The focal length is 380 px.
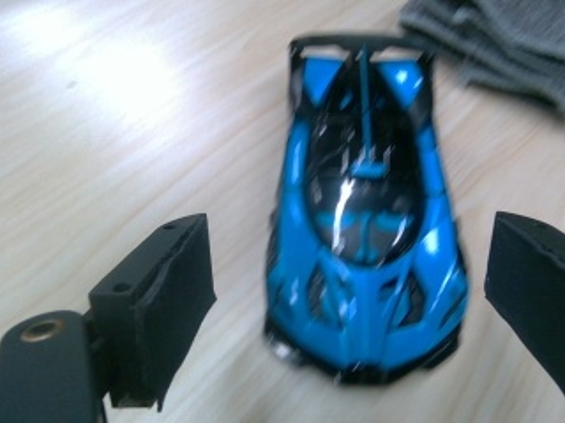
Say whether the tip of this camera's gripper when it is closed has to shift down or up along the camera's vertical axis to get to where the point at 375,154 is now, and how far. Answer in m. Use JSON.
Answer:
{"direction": "up", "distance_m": 0.029}

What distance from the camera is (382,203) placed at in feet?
0.434

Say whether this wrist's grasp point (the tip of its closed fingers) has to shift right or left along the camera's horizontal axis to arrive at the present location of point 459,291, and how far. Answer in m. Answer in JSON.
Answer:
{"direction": "right", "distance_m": 0.039}

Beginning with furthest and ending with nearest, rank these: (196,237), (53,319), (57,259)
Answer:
1. (57,259)
2. (196,237)
3. (53,319)

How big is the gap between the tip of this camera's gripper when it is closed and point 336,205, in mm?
23

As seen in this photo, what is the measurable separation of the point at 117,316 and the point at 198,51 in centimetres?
20.5

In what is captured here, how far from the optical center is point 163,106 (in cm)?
20.8

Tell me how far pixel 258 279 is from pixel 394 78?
0.106 m

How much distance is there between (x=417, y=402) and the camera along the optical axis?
0.401 feet

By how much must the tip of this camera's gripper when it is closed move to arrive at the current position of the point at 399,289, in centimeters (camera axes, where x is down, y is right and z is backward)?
(1.7, 1.9, -0.7)

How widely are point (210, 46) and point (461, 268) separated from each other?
196mm

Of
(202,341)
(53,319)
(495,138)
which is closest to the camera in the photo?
(53,319)

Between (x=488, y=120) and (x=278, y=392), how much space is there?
167 millimetres

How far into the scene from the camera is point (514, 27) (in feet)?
0.603

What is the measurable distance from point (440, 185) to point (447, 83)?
101mm

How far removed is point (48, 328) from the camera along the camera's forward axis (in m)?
0.065

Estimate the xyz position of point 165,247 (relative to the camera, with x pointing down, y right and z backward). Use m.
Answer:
(0.007, -0.024, -0.080)

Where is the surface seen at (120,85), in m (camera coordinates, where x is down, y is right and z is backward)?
(-0.070, -0.089, -0.220)

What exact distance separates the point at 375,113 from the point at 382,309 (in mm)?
80

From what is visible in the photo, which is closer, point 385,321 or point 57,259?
point 385,321

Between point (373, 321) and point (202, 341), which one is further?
point (202, 341)

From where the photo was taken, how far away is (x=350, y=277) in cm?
12.1

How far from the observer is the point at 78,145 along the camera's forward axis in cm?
19.5

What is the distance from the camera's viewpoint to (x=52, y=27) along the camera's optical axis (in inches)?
10.12

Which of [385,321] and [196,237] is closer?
[196,237]

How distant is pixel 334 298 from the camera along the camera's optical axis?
0.393 ft

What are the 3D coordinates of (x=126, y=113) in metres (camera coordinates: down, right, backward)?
(-0.051, -0.081, -0.206)
